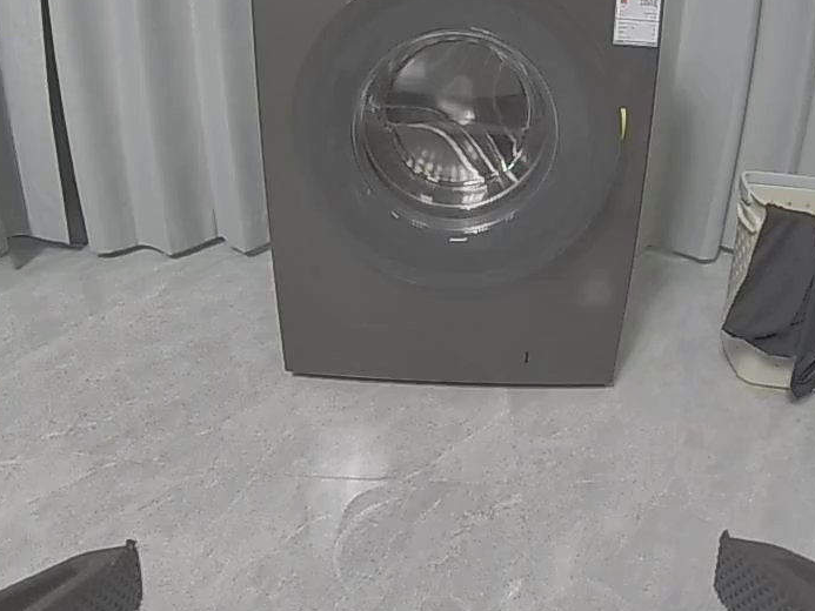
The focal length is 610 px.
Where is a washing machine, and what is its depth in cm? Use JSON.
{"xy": [452, 24], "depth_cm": 82.4}
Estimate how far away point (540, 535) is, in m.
0.77
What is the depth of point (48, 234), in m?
1.57
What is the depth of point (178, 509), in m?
0.80
